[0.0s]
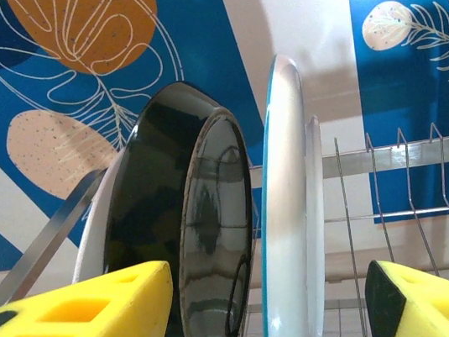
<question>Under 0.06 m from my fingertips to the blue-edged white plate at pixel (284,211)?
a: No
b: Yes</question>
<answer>b</answer>
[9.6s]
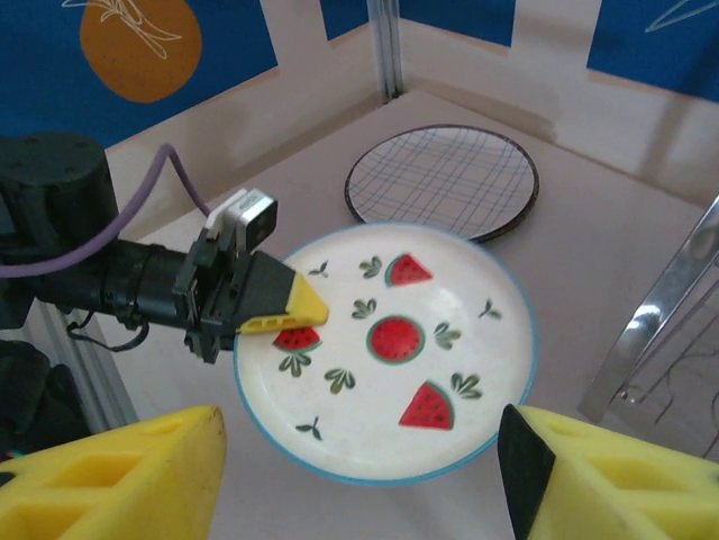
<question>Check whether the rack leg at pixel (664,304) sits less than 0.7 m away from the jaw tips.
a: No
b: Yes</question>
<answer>b</answer>
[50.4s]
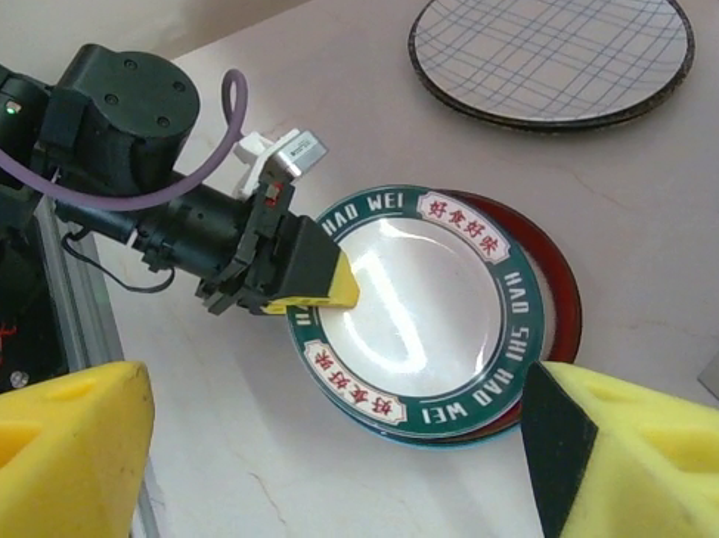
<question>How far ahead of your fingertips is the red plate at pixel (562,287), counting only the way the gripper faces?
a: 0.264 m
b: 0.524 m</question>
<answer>a</answer>
